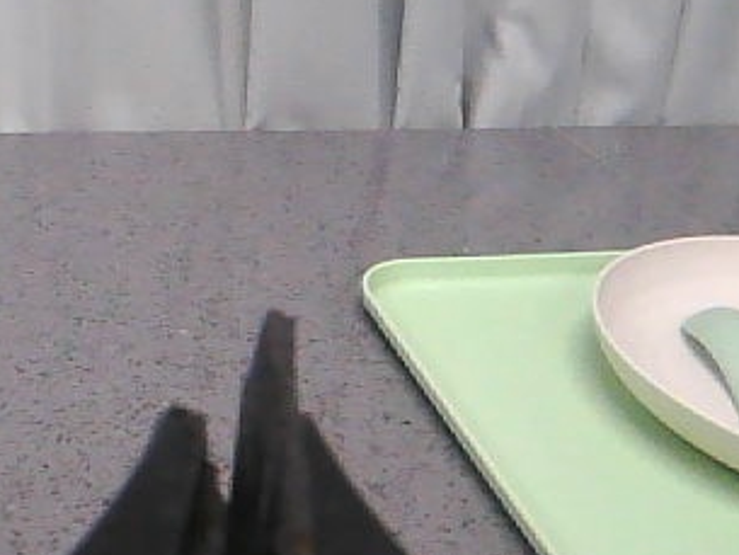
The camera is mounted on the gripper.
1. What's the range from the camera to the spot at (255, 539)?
106 millimeters
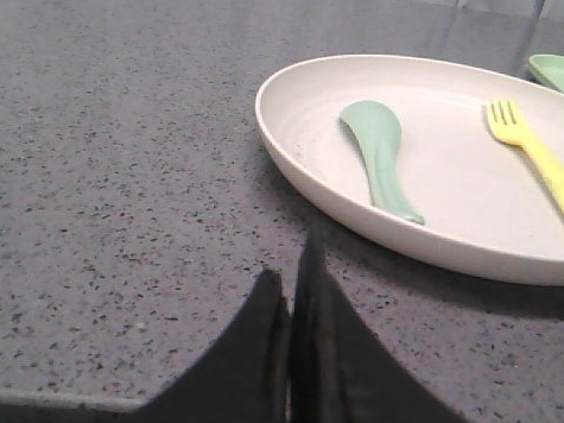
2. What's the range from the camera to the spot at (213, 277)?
222 millimeters
